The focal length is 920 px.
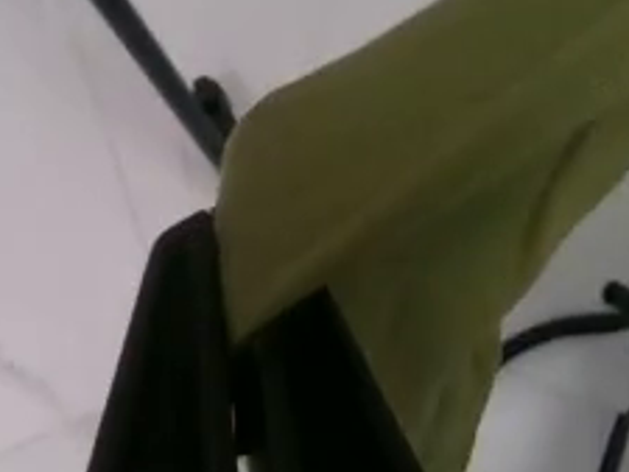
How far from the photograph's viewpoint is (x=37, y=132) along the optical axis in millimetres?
1205

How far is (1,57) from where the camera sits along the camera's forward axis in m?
1.262

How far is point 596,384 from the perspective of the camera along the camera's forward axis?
38.13 inches

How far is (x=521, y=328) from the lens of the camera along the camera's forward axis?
0.995 meters

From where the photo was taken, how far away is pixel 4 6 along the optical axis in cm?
129.5

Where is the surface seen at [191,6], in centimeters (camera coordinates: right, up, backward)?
(-16.7, 30.8, -123.0)

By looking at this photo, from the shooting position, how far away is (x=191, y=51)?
1204 mm

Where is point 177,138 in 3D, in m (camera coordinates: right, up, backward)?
(-0.176, 0.125, -1.159)

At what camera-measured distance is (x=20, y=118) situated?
47.94 inches

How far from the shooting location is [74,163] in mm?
1176

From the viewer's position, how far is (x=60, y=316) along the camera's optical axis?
3.605 ft

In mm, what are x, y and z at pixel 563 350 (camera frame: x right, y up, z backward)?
(246, -117, -985)
